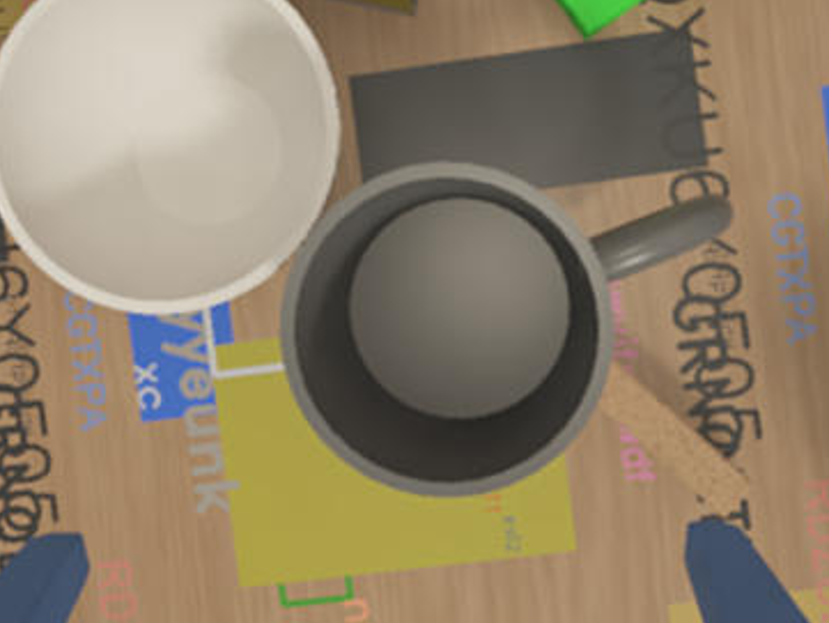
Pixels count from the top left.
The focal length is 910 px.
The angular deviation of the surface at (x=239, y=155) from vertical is 90 degrees.
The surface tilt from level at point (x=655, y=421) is 0 degrees.
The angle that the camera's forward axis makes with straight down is 6 degrees.
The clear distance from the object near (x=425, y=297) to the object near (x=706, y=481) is 0.5 cm.
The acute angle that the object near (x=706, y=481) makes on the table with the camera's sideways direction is 42 degrees.
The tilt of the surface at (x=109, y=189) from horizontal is 50 degrees.
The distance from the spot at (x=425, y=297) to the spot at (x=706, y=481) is 9.1 cm.
